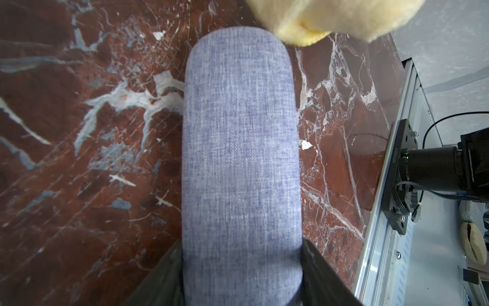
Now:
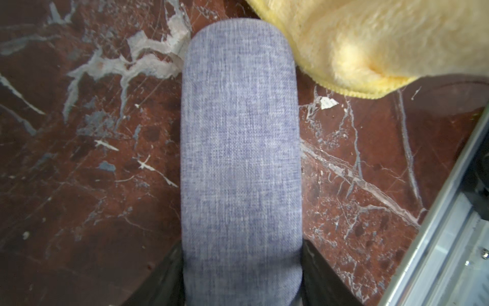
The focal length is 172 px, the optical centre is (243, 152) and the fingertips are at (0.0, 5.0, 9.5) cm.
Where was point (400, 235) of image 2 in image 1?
[354, 248]
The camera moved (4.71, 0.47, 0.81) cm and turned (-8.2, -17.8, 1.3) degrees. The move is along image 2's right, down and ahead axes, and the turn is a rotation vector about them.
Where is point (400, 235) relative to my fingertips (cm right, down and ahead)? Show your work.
Same point in image 1: (354, 248)
Lens distortion: small
Without the rotation = (354, 248) rotated by (8.2, 17.8, -1.3) degrees = (440, 238)
Shift in x = 440 − 400 = 40 px
Pixels from centre = 440 − 243 = 197 px
Depth = (focal length × move right − pixels from centre × move ahead) ÷ shift = (172 × 4.71 − 197 × 0.81) ÷ 40 = (810.12 − 159.57) ÷ 40 = 650.55 ÷ 40 = 16.3 cm
Right of the camera ≈ 14.9 cm
Down from the camera ≈ 7.4 cm
From the fingertips = (right, down, depth) − fingertips = (14.9, 7.4, 16.3) − (0.0, 5.0, 9.5) = (14.9, 2.4, 6.8) cm
Between the fingers? no
